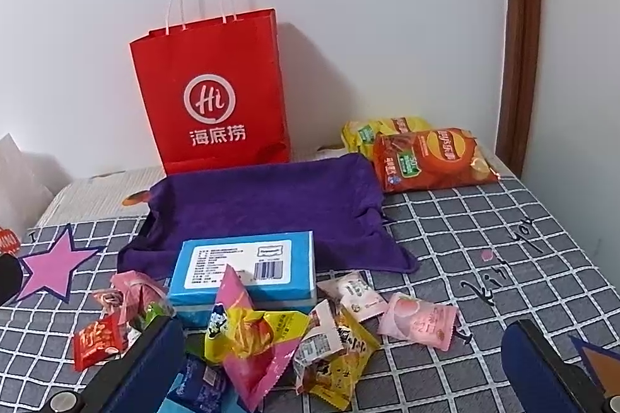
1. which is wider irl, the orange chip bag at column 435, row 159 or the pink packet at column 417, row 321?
orange chip bag
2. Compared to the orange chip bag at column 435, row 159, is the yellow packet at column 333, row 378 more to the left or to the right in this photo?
left
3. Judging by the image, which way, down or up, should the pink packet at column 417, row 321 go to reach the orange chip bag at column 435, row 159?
up
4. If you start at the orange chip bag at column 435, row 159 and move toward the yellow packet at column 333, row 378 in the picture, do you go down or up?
down
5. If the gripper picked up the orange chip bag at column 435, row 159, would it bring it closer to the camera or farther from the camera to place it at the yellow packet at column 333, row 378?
closer
